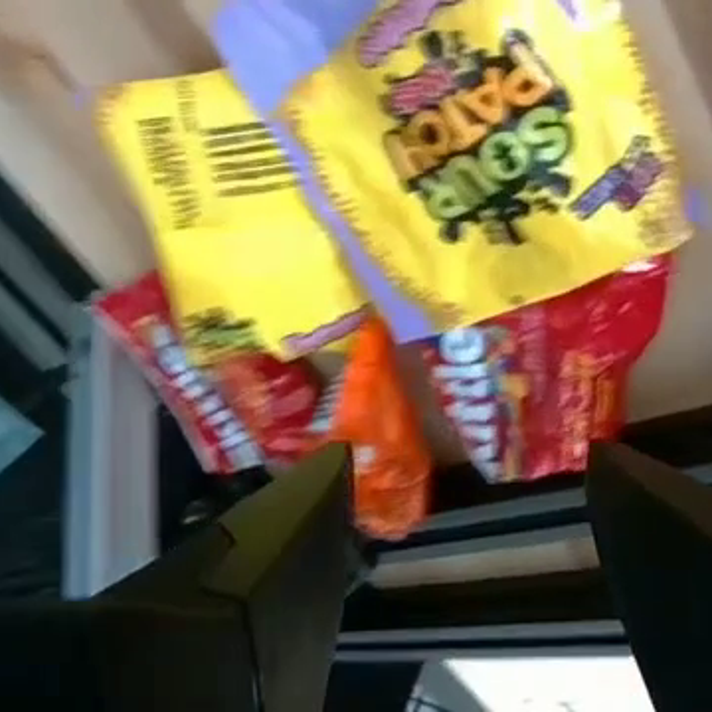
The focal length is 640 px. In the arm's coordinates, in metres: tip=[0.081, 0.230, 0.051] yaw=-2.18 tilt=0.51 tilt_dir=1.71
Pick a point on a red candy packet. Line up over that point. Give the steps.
Red candy packet: pixel (529, 368)
Spot straight below the gripper: (549, 314)
Error right in the image ≈ -0.003 m
Error up in the image ≈ -0.015 m
Image right, in the arm's axes = (cos(yaw), sin(yaw)) = (cos(-2.18), sin(-2.18)) = (-0.572, -0.820)
Image up, in the arm's axes = (-sin(yaw), cos(yaw)) = (0.820, -0.572)
Move = error right × image right + error up × image up = -0.003 × (-0.572, -0.820) + (-0.015) × (0.820, -0.572) = (-0.011, 0.011) m
Target = tip + move = (0.081, 0.230) + (-0.011, 0.011) = (0.070, 0.241) m
Distance to move = √((-0.011)² + 0.011²) = 0.016 m
Lined up before the move (within 0.02 m)? 0.016 < 0.02, so yes
